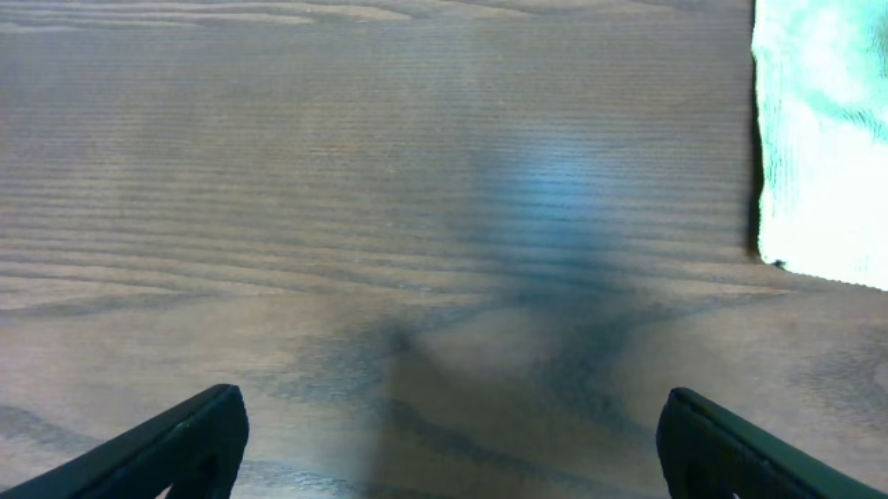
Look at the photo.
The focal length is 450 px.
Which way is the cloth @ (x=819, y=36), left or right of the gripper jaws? right
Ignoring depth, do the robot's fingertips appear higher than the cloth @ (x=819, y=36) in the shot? no
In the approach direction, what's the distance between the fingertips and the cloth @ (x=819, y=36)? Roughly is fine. 21 cm
